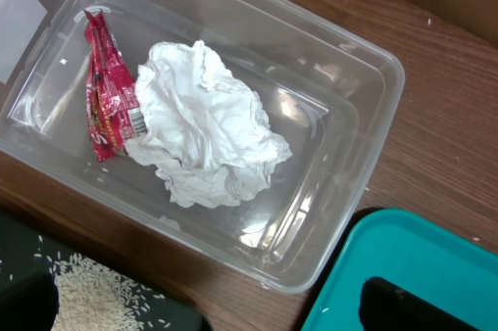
Suppose you stand behind the camera facing the same way. Which shoulder, right or left, is the red wrapper farther from? right
After exchanging the two side halves of this picture, would the left half contain the part of the tub near (356, 89)? yes
Would turning the camera left swing it toward or away from the tub near (356, 89)? away from
